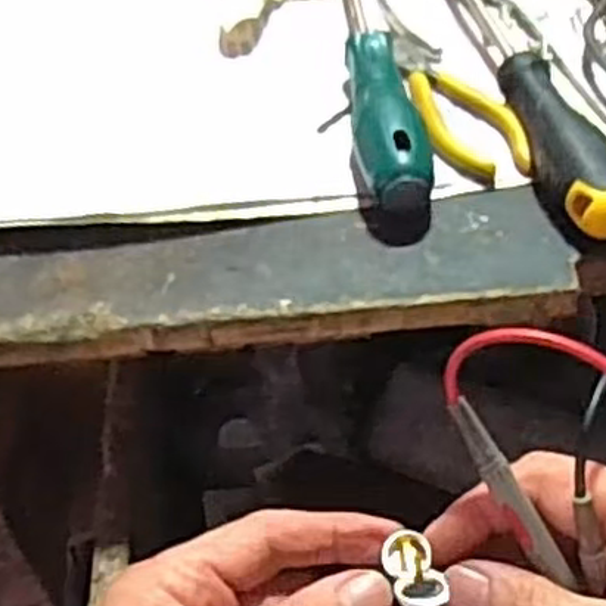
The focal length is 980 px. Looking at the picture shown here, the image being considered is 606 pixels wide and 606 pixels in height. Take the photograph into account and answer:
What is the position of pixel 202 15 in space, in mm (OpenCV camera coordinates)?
(-45, -133, 457)

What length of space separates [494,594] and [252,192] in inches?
6.97

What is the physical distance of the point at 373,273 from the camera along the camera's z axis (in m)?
0.364

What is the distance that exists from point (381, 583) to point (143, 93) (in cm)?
23.1

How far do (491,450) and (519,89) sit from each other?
169 mm

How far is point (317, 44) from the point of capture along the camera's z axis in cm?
44.8

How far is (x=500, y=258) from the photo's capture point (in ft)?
1.204

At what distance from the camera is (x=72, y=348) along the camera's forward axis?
354 millimetres

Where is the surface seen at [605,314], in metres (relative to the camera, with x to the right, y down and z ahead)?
(0.166, 0.006, 0.521)

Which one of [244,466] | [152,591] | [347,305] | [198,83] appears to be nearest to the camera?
[152,591]

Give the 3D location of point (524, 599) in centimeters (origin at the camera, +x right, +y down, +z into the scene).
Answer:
(7.0, 9.3, 30.1)

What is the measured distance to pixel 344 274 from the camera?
1.195 ft

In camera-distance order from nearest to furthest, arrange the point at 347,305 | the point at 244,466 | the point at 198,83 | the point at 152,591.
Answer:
the point at 152,591, the point at 347,305, the point at 198,83, the point at 244,466

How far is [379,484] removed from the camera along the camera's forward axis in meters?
0.481

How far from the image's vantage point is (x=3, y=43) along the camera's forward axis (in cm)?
44.6

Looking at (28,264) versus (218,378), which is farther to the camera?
(218,378)

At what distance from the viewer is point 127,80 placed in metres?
0.432

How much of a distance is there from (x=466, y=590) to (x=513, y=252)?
128mm

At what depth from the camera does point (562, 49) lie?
0.438 meters

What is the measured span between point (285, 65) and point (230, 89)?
0.095 feet

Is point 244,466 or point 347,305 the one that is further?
point 244,466

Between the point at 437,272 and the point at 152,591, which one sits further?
the point at 437,272

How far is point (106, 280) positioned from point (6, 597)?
190 mm
